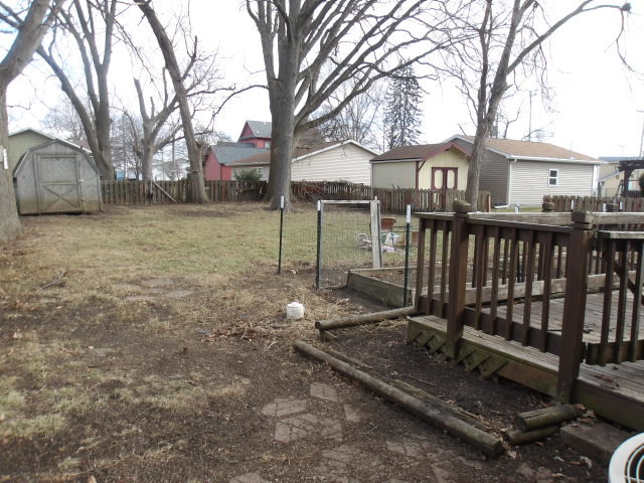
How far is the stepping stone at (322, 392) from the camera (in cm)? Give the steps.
Opposite edges: (309, 389), (338, 397)
Physical size ≈ 20.6 cm
Size in pixels = sqrt((338 - 309)^2 + (397 - 389)^2) = 30 px
Focal length ≈ 500 px
Distance from the camera = focal length * physical size / size in pixels = 500 * 20.6 / 30 = 343.3 cm
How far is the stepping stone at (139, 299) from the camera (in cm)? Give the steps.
Opposite edges: (126, 298), (156, 299)
Physical size ≈ 35.8 cm
Size in pixels = sqrt((156 - 126)^2 + (299 - 298)^2) = 30 px
Distance from the camera = focal length * physical size / size in pixels = 500 * 35.8 / 30 = 596.7 cm
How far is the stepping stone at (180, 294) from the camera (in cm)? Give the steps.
Opposite edges: (165, 294), (191, 294)
Physical size ≈ 32.0 cm
Size in pixels = 191 - 165 = 26 px
Distance from the camera = focal length * physical size / size in pixels = 500 * 32.0 / 26 = 615.4 cm
